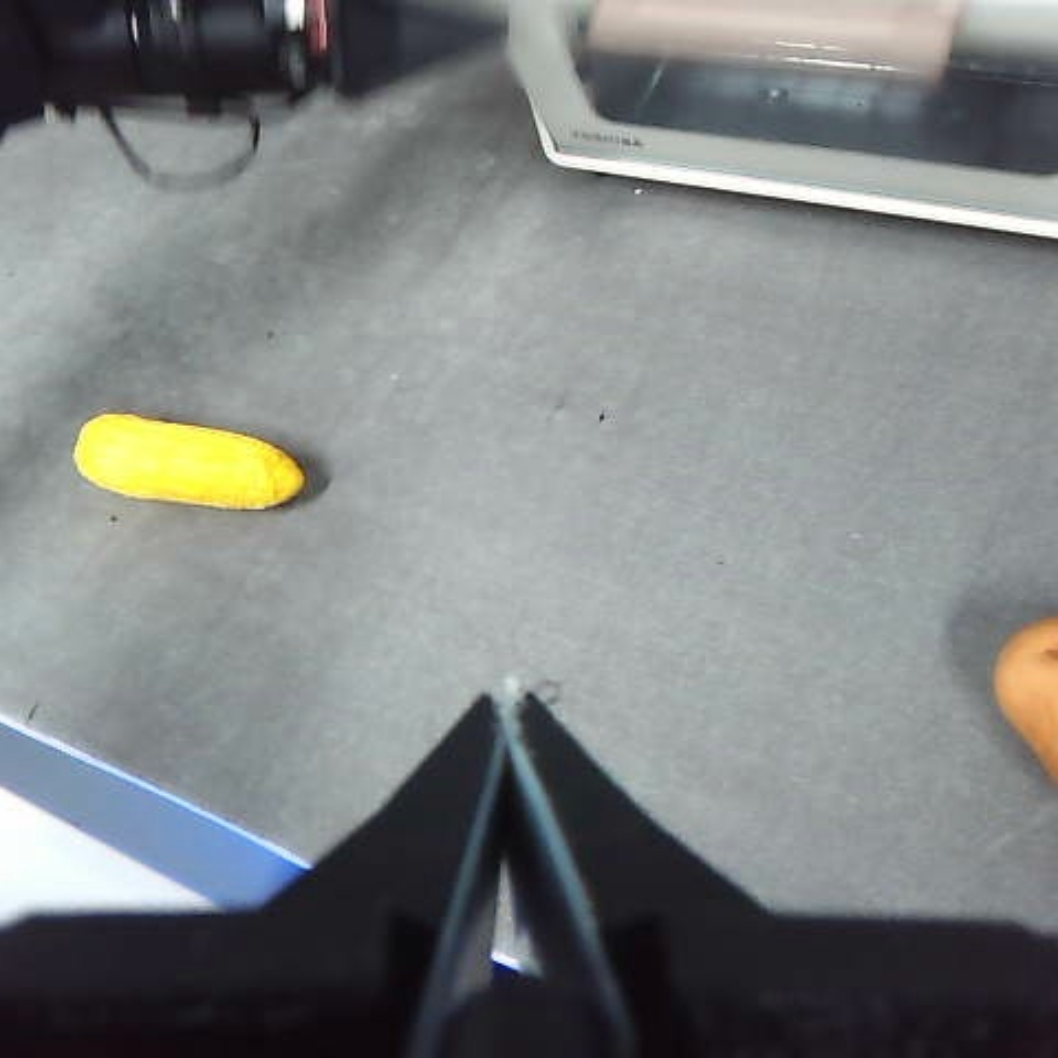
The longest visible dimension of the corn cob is 0.133 metres.
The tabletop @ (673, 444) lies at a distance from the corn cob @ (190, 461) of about 0.248 metres.
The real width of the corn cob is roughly 0.041 metres.
